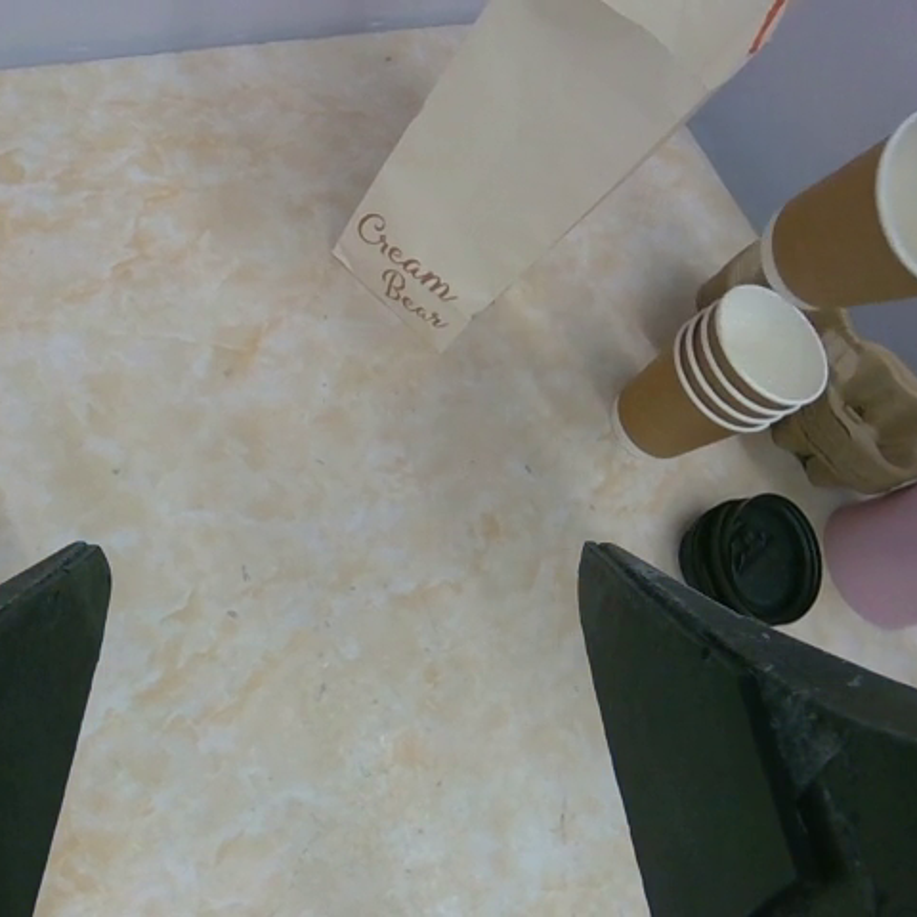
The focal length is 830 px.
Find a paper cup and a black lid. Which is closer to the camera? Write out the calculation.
Paper cup: pixel (763, 339), depth ≈ 53.1 cm
Black lid: pixel (751, 549), depth ≈ 59.3 cm
Depths: 53.1 < 59.3
Closer to the camera: paper cup
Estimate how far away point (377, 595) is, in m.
0.520
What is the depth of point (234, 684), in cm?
47.0
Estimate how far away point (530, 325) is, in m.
0.645
